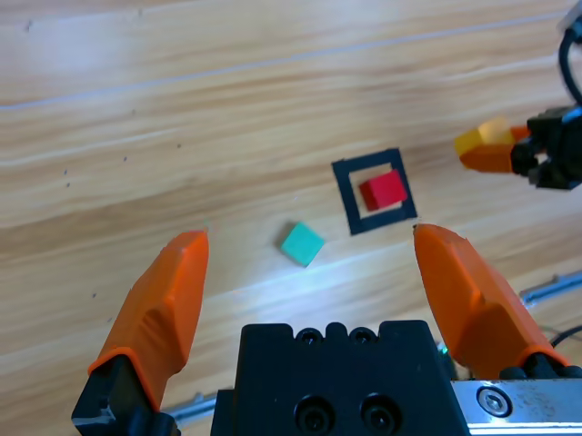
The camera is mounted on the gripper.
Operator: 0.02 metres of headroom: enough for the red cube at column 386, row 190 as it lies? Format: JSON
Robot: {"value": false}
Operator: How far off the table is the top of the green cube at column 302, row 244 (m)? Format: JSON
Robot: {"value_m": 0.041}
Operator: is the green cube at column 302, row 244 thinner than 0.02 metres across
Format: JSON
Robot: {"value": false}
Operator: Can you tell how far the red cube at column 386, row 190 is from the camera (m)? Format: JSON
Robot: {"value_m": 0.448}
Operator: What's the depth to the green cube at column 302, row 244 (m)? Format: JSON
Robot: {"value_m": 0.424}
